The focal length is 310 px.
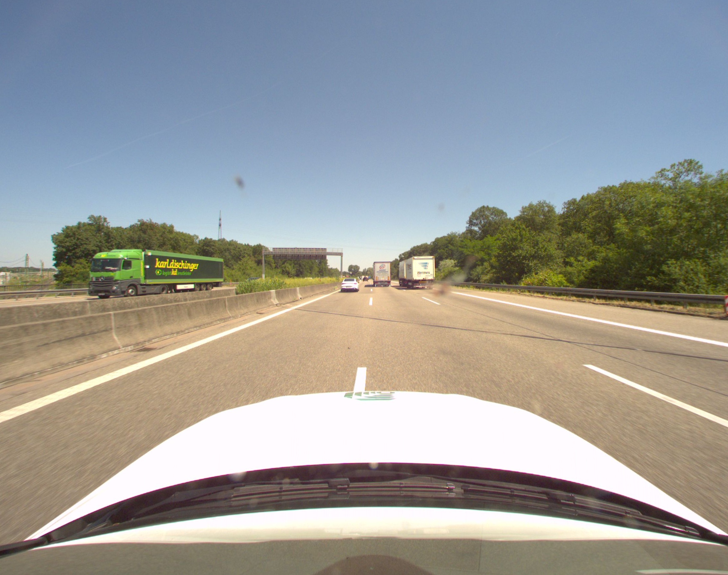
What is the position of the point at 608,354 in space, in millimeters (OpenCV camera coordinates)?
(4468, 1208, 5747)

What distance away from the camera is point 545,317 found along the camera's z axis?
1109cm

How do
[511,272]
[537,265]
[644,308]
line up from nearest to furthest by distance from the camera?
[644,308]
[537,265]
[511,272]

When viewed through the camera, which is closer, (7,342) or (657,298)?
(7,342)

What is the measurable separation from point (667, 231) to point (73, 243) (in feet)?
329

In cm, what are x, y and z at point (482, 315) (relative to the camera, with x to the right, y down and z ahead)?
(444, 102, 1176)

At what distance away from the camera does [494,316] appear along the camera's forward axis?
11570mm

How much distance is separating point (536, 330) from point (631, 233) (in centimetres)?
1329

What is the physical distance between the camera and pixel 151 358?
19.9ft

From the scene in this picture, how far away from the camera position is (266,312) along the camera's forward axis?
1372cm

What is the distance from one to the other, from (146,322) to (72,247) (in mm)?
89647

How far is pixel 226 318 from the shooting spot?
11.2m

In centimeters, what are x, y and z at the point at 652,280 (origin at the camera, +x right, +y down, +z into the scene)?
(1448, -35, 1562)

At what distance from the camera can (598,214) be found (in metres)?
50.0

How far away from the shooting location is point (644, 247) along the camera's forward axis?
17.0 m

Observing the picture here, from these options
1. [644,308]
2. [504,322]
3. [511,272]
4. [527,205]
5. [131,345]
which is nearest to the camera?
[131,345]

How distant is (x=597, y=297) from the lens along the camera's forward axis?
18.7 meters

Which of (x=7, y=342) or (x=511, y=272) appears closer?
(x=7, y=342)

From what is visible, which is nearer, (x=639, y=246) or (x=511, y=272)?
(x=639, y=246)

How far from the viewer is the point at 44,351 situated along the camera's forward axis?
5203mm

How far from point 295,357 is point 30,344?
414 cm

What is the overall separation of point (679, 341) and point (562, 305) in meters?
8.35

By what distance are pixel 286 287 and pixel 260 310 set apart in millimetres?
6908
